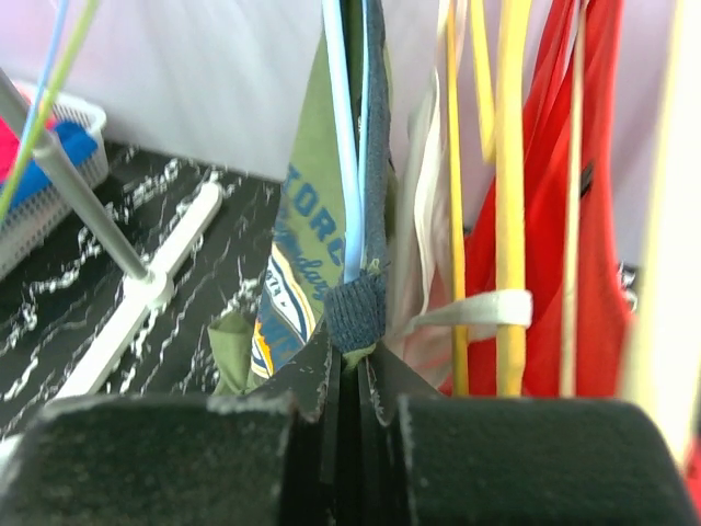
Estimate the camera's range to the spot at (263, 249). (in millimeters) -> 619
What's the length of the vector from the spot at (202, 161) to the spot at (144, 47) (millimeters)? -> 200
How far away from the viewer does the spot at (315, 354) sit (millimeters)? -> 105
